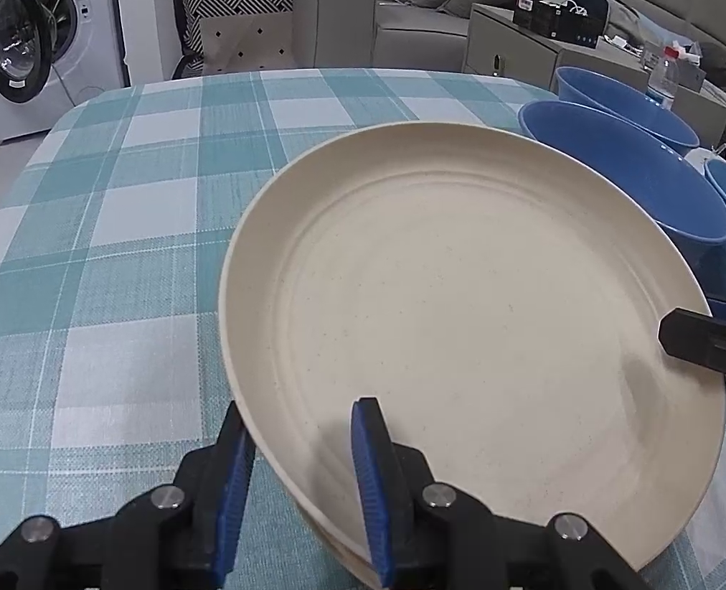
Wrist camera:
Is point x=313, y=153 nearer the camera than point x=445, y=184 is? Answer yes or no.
Yes
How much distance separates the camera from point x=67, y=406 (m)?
0.175 m
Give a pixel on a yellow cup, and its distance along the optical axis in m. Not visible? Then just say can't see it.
can't see it
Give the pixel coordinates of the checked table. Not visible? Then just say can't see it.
x=77, y=281
